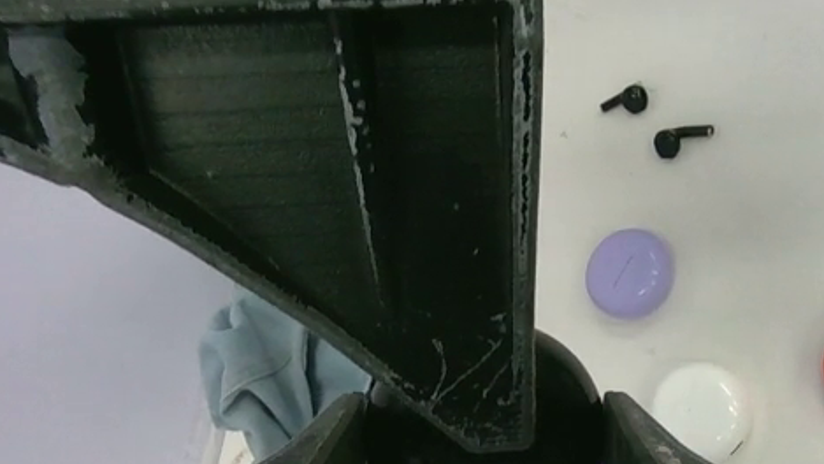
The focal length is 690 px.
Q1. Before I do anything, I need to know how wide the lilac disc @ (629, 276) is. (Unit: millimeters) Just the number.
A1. 47

